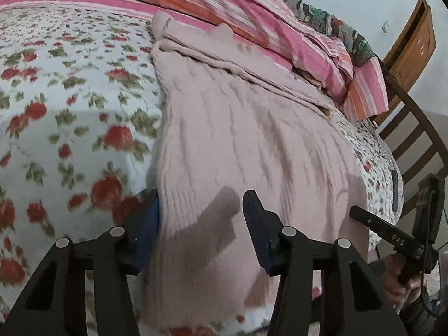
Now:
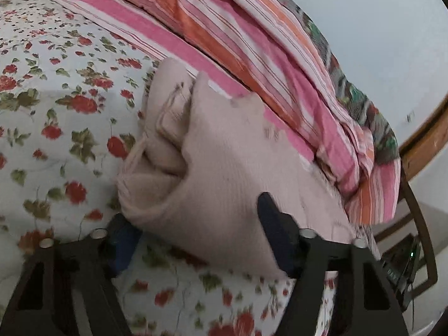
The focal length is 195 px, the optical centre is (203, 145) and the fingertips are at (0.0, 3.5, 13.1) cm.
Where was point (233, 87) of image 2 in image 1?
[206, 26]
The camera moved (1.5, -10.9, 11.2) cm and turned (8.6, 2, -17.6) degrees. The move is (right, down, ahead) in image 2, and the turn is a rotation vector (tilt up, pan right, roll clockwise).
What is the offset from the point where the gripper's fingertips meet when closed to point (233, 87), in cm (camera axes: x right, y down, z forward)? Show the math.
Same point in image 1: (206, 26)
Lens distortion: too large to triangulate
Depth by eye ≈ 35.0 cm
Right of the camera ≈ 5.6 cm
Down from the camera ≈ -10.8 cm
Offset = (right, down, depth) - fingertips = (5.6, -10.8, 35.0) - (0.0, 3.5, 13.1) = (5.6, -14.3, 21.9) cm
Would closing now pinch that exact spot? no
